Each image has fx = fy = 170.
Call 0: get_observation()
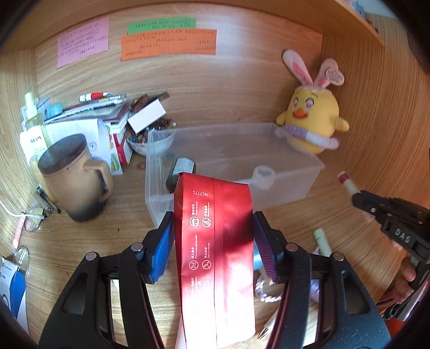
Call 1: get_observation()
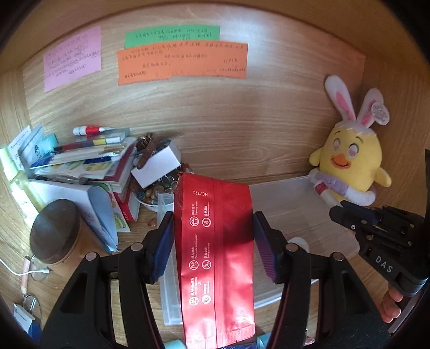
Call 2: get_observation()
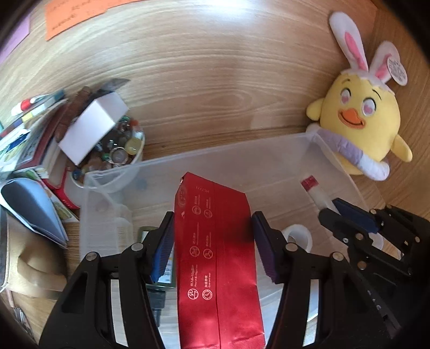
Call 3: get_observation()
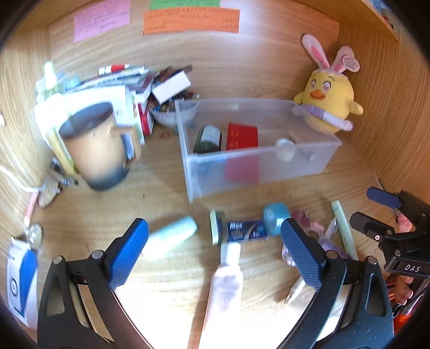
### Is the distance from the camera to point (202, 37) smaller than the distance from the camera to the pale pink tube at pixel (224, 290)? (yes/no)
no

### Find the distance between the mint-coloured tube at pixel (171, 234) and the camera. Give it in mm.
173 mm

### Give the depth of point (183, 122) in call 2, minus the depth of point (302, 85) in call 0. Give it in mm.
-101 mm

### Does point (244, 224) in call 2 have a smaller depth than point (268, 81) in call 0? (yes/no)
yes

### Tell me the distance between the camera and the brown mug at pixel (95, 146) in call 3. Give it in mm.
166 mm

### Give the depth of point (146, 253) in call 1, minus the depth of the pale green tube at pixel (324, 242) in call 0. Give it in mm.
-111 mm

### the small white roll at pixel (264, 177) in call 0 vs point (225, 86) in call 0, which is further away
point (225, 86) in call 0

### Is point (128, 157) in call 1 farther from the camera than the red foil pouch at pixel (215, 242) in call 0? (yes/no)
yes

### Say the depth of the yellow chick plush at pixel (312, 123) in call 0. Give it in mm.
312 mm

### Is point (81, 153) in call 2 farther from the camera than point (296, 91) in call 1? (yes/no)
no

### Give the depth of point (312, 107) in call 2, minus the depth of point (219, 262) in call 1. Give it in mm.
163 mm

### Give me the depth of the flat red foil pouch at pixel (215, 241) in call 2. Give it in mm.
90 mm

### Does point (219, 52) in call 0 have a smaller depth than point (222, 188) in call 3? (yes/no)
no

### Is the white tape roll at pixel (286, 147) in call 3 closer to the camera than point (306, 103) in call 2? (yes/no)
yes

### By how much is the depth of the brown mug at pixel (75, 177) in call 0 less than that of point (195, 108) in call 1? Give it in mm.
103 mm

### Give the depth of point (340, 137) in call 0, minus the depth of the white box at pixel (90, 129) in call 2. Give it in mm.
223 mm

